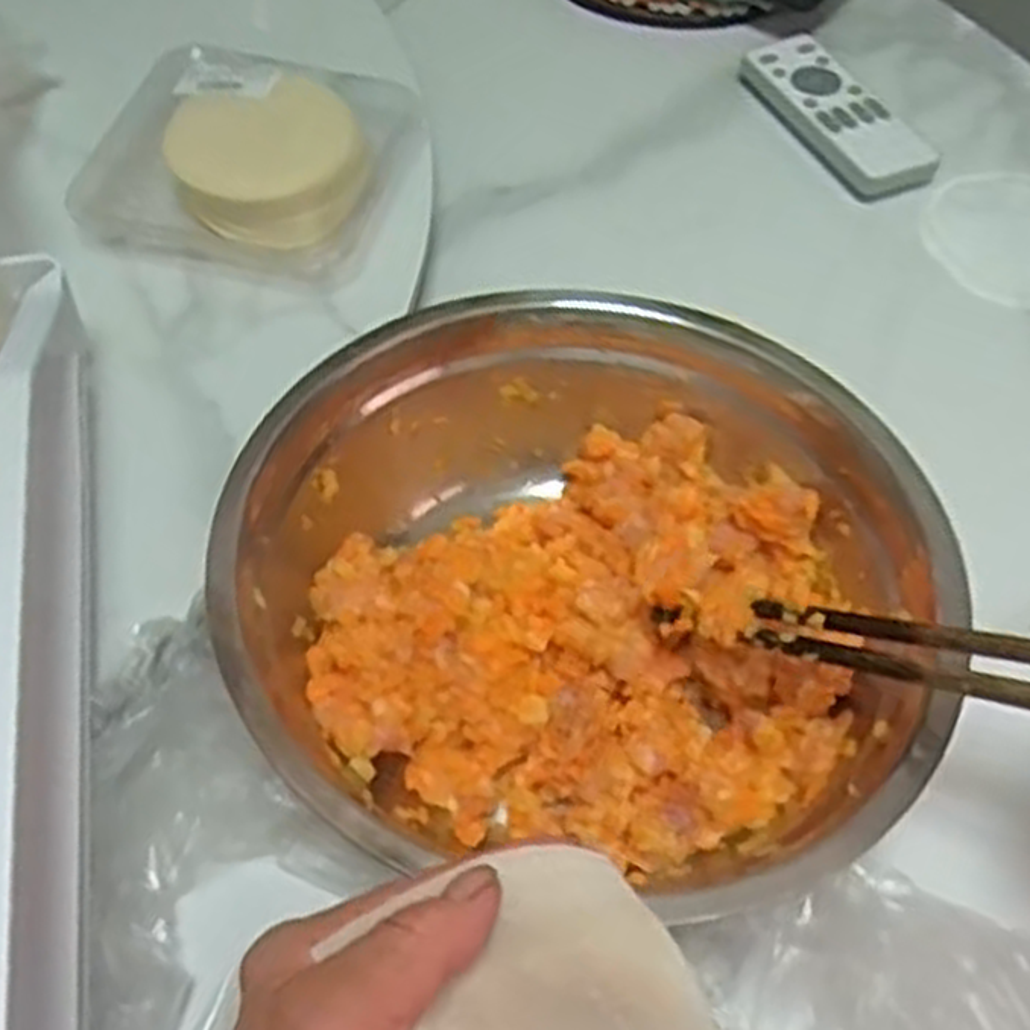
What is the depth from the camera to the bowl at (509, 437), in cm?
39.8
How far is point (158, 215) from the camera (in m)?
0.509
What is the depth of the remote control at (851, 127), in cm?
59.4
